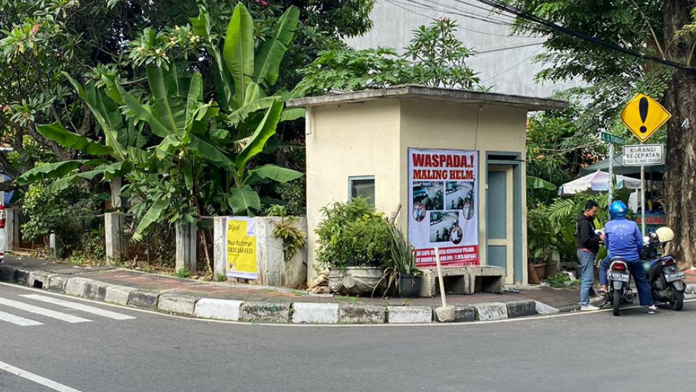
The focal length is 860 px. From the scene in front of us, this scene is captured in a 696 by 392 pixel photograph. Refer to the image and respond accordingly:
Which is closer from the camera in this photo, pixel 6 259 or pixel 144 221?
pixel 144 221

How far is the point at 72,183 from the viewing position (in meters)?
20.2

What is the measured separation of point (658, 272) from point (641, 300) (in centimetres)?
52

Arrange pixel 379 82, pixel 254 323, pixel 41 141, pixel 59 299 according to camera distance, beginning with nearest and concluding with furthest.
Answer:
1. pixel 254 323
2. pixel 59 299
3. pixel 379 82
4. pixel 41 141

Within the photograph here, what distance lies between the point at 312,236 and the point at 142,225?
3.30 m

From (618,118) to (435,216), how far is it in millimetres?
8468

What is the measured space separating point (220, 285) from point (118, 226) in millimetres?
4392

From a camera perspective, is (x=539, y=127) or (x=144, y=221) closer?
(x=144, y=221)

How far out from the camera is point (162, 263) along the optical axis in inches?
679

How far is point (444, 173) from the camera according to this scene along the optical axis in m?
14.0

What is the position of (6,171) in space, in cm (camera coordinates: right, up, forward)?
(-853, 63, 2232)

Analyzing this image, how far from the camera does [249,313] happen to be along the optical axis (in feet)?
40.1

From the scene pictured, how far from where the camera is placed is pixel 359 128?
14.0m

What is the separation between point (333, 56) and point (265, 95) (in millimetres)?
1650

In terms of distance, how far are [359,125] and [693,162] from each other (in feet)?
27.9

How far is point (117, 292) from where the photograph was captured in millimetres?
13951

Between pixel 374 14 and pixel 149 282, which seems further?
pixel 374 14

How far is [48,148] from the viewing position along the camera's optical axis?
20.6 metres

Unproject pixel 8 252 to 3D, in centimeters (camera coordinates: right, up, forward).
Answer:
(-789, -130, 2080)

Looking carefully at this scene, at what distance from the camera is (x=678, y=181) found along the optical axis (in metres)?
18.5

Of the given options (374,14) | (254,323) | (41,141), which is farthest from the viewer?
(374,14)

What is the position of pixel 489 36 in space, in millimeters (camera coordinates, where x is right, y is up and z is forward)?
(6093, 6895, 36599)

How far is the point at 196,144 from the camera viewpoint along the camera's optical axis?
1554cm
